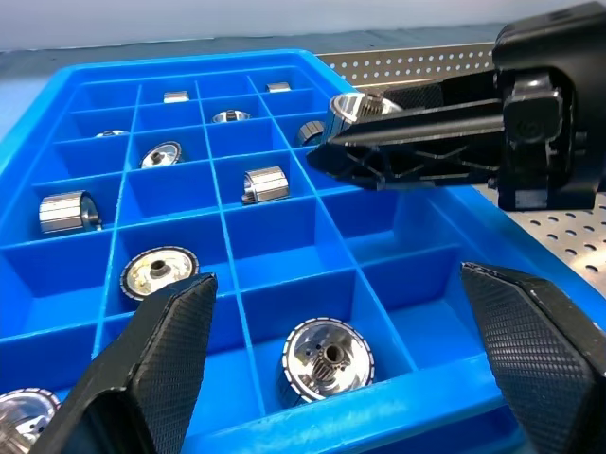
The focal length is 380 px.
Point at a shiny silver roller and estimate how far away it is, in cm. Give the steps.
Location: (327, 359)
Endpoints: (279, 370), (367, 344)
Apparent size = sqrt((367 - 279)**2 + (370 - 344)**2) = 92 px
Actual size ~ 3.5 cm
Distance from the camera = focal length * actual size / apparent size = 380 * 3.5 / 92 = 14.5 cm
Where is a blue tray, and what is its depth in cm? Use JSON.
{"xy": [350, 254], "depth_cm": 16.4}
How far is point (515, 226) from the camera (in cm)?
14.8
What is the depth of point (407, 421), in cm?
9.6
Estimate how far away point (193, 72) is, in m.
0.33
